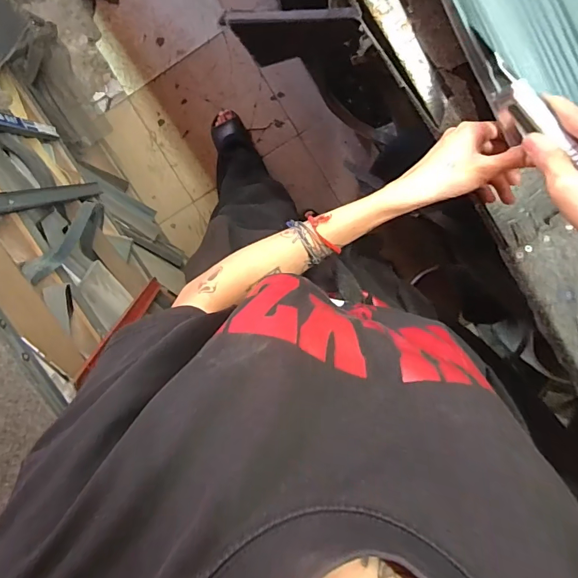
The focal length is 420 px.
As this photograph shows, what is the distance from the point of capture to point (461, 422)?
26.3 cm

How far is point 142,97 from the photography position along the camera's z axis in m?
1.183

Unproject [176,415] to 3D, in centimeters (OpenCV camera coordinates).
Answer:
(-6.2, 6.5, 22.7)

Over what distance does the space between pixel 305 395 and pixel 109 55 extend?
1.313 m

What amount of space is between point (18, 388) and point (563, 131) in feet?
1.607

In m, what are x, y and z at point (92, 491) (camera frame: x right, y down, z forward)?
(-0.092, 0.091, 0.195)

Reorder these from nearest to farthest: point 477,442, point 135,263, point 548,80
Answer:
point 477,442
point 548,80
point 135,263

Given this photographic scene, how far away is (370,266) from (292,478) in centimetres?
35.4

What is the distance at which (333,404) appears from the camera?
25.7 cm

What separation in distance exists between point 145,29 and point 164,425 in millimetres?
1316

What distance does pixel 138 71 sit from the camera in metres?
1.164

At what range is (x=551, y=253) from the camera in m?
0.465

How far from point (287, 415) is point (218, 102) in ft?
3.898

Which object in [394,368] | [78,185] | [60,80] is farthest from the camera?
[60,80]

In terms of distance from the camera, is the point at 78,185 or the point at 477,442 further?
the point at 78,185

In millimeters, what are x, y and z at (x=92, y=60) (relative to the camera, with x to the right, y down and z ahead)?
(-612, -711, 1126)

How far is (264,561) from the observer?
186 millimetres

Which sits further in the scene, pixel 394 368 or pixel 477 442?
pixel 394 368

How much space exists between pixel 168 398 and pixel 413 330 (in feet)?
0.686

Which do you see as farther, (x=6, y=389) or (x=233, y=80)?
(x=233, y=80)

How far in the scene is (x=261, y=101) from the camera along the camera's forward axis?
1.220 meters

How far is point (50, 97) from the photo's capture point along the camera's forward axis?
976 mm

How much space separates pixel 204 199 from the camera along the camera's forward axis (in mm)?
1295
